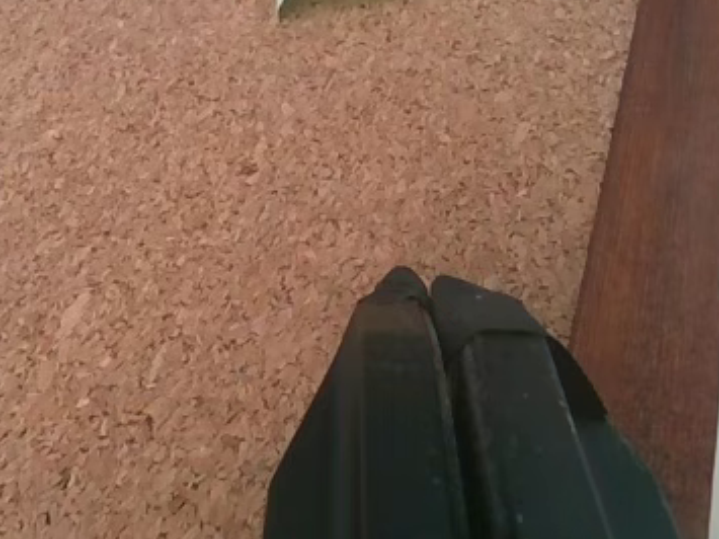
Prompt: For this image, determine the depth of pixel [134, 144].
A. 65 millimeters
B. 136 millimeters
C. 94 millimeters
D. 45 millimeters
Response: B

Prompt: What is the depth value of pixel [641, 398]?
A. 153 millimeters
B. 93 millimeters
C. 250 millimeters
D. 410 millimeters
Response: B

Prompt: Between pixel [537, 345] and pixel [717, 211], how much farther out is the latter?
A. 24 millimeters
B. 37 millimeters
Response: A

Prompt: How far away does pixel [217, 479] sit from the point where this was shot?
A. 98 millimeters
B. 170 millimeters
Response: A

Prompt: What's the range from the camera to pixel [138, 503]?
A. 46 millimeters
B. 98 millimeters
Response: B

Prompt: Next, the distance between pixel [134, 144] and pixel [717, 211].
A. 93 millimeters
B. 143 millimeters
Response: A

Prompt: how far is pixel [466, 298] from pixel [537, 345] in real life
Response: 15 millimeters

